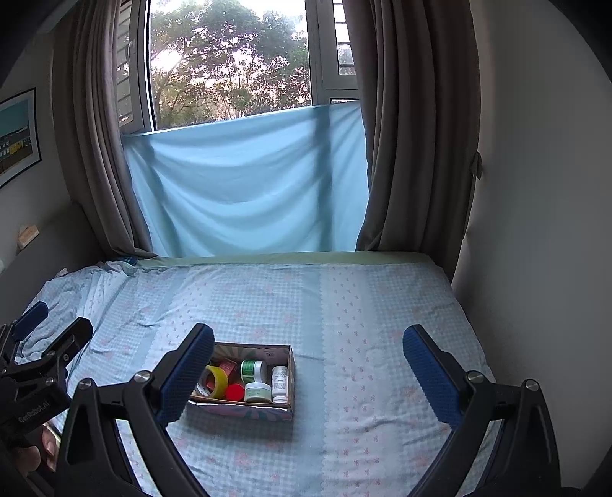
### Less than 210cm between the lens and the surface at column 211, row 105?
yes

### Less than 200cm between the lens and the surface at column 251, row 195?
yes

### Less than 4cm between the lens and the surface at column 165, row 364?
no

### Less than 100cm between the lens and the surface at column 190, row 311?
yes

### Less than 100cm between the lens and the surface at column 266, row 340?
yes

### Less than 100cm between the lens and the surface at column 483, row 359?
yes

